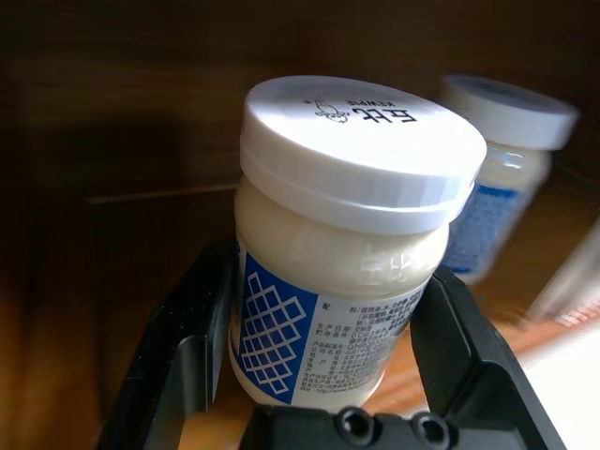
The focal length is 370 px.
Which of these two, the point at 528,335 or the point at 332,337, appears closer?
the point at 332,337

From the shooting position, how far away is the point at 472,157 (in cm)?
6.9

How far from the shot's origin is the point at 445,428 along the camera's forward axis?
6.1 cm

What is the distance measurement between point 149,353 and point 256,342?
32 millimetres

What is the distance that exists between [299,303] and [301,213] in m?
0.02

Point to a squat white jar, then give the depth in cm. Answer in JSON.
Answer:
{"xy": [347, 252], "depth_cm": 6.9}

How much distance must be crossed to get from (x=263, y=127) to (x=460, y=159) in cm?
3.6

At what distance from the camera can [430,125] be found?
0.259ft

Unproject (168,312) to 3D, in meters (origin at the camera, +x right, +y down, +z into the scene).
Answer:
(-0.026, 0.018, 0.073)

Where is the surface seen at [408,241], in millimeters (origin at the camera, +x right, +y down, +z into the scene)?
(21, 3, 70)

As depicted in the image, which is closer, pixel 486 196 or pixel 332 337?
pixel 332 337

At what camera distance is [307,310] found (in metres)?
0.08

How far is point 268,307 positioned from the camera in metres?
0.08

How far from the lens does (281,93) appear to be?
81 millimetres

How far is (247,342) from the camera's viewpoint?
0.315 feet

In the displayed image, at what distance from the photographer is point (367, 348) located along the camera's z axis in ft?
0.28

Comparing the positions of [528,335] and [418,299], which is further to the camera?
[528,335]

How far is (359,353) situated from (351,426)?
0.085 ft
